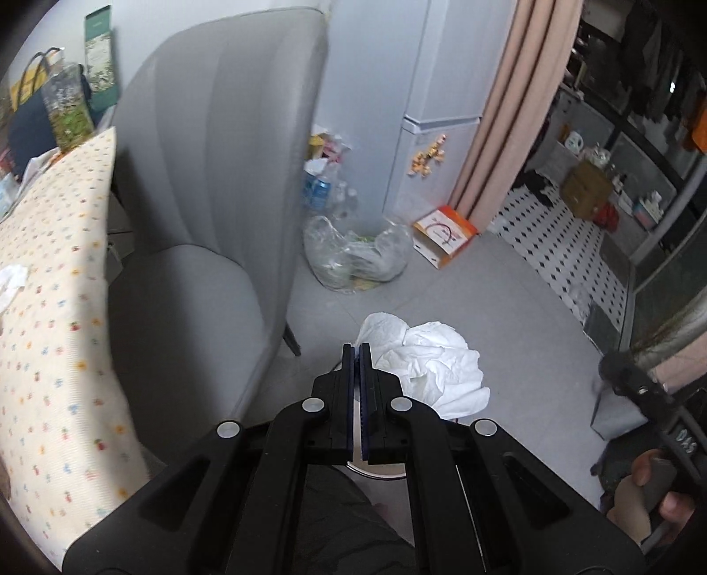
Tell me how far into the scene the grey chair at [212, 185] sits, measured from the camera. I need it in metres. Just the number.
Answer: 0.407
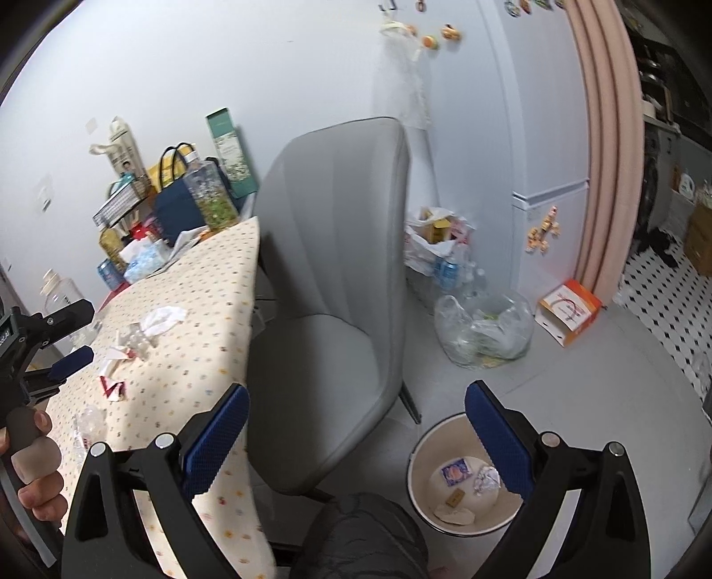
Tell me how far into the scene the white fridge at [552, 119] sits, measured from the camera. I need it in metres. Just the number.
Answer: 0.508
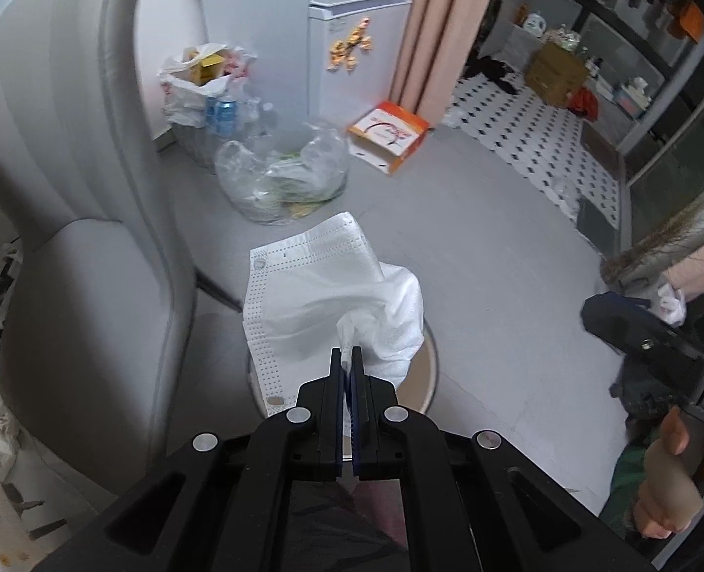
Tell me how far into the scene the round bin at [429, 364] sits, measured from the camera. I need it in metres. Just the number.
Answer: 0.380
